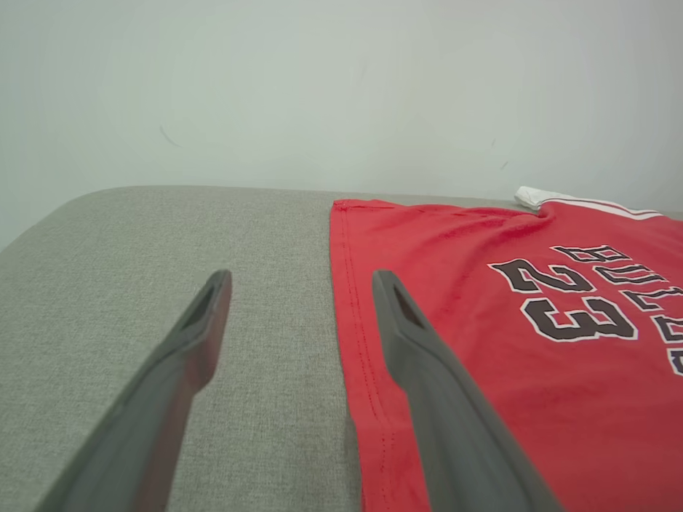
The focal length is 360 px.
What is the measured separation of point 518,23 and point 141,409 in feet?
2.064

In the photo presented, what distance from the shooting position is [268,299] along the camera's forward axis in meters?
0.250

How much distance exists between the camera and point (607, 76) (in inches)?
21.86

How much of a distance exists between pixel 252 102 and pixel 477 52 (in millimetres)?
333

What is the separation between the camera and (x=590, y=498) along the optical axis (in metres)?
0.171

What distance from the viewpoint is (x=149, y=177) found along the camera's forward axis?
0.556 metres

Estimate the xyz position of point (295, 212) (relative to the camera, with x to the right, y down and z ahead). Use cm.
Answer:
(-4.8, -4.5, 36.5)

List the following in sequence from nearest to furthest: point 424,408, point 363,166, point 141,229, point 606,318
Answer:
point 424,408 → point 606,318 → point 141,229 → point 363,166

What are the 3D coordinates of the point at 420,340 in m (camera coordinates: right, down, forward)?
(0.017, 0.019, 0.082)

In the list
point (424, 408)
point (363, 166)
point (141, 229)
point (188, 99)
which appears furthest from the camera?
point (363, 166)

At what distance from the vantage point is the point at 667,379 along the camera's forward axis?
233mm

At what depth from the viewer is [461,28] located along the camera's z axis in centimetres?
49.7

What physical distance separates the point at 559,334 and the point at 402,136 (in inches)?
15.87

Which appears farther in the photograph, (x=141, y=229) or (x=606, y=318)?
(x=141, y=229)

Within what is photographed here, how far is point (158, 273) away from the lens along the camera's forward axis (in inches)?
10.40

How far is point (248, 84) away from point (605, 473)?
547mm

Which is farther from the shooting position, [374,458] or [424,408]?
[374,458]

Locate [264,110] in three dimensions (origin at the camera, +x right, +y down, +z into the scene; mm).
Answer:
(-118, -223, 524)

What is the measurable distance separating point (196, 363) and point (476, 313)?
21.1 centimetres

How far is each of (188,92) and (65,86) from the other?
18.7 cm

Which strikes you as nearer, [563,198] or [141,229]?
[141,229]

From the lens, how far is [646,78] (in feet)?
1.844

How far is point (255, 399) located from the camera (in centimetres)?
19.2
